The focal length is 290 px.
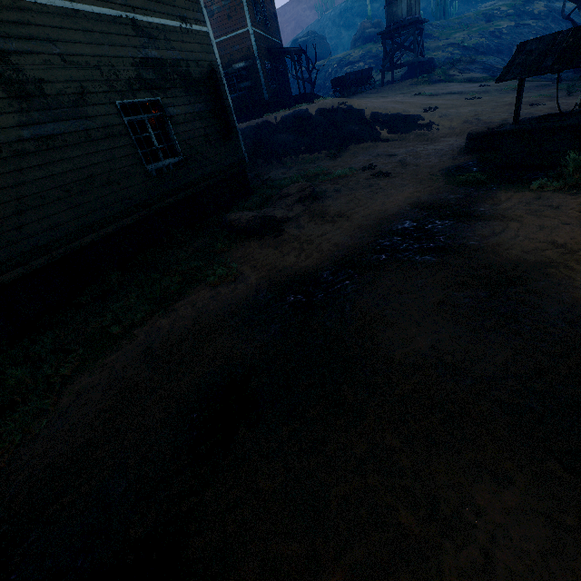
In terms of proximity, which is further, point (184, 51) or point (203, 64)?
point (203, 64)

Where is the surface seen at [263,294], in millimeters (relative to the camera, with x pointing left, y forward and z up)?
(413, 4484, -63)

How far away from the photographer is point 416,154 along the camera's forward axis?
33.8 ft

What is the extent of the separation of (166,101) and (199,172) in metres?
1.93

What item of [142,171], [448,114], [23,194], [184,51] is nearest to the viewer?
[23,194]

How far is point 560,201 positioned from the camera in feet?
15.8

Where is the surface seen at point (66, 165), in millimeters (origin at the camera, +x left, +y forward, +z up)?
(4499, 5840, 2509)

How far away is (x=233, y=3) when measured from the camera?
18.2 metres

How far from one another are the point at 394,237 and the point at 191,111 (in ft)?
24.3

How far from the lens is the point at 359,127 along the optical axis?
563 inches

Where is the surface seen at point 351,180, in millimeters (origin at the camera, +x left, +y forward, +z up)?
(-1966, 9320, 3539)

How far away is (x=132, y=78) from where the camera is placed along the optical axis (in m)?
7.02

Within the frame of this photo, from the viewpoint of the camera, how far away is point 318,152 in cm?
1459

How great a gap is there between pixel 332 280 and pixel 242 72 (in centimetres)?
1988

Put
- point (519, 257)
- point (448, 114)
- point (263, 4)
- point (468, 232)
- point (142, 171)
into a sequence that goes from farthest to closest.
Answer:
point (263, 4) → point (448, 114) → point (142, 171) → point (468, 232) → point (519, 257)

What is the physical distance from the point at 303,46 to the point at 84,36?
5491 cm

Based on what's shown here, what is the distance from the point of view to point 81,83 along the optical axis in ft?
19.8

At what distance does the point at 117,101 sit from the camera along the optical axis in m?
6.68

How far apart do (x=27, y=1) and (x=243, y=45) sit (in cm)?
1789

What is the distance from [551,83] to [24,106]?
22847mm

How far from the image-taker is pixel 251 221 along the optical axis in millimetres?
6793

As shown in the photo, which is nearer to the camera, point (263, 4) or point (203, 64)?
point (203, 64)

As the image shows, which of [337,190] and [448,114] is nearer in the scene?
[337,190]
